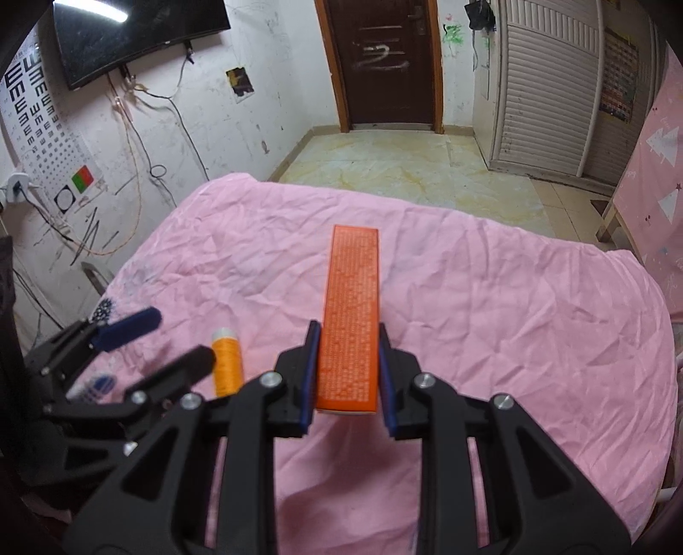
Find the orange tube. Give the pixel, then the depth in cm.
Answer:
[227,363], 14.4 cm

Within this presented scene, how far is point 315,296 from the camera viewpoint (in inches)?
7.11

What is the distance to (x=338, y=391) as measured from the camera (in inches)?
3.74

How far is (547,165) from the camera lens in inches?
52.10

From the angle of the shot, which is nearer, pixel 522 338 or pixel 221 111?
pixel 522 338

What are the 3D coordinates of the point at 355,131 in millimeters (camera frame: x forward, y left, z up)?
(2149, -88, 1239)

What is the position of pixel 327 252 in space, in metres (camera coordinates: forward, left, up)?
(0.203, 0.015, 0.013)

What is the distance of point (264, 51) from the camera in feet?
4.247

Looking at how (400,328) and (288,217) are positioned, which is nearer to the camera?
(400,328)

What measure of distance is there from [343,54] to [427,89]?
74.7 centimetres

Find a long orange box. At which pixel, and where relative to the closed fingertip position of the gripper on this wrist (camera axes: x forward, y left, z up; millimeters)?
(352, 316), offset (-19, -2, 16)

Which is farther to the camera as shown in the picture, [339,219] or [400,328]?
[339,219]

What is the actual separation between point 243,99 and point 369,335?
65.92 inches

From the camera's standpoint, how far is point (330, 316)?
110 mm

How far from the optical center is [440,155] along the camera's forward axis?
1709 mm

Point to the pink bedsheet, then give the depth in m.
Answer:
(512,320), 0.143 m

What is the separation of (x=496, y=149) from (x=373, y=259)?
177.5 centimetres

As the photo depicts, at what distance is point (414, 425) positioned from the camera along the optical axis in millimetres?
65

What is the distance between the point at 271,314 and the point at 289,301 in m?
0.016

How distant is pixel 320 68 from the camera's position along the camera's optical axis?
5.626ft
